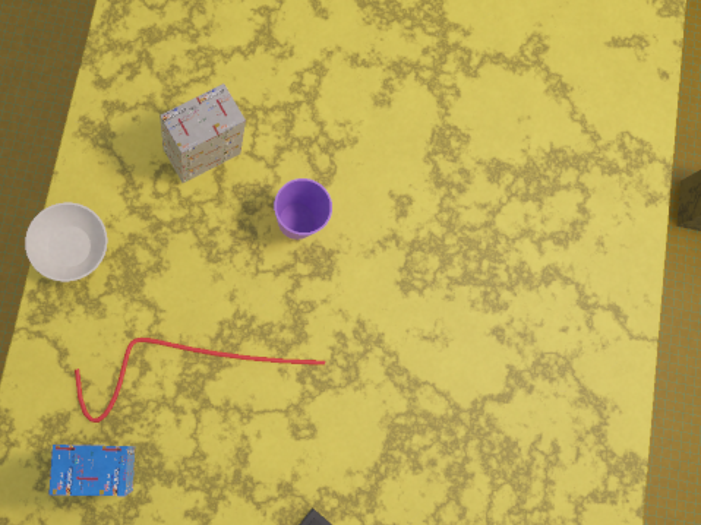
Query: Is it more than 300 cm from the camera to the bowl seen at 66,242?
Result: no
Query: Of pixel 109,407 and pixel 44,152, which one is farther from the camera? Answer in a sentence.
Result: As for pixel 44,152 and pixel 109,407, the farther away is pixel 44,152.
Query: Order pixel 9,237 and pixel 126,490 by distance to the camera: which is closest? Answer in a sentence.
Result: Pixel 9,237 and pixel 126,490 differ in depth, and the closer of them is pixel 126,490.
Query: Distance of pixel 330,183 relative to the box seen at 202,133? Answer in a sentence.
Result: The estimated distance from pixel 330,183 to the box seen at 202,133 is 25 cm.
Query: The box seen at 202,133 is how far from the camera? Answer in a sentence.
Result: The z-distance from the camera to the box seen at 202,133 is 129 cm.
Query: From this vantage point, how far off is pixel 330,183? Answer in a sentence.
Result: The z-distance from the camera to pixel 330,183 is 147 cm.
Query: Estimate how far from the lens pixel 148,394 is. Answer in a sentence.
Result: Pixel 148,394 appears at a camera distance of 136 cm.
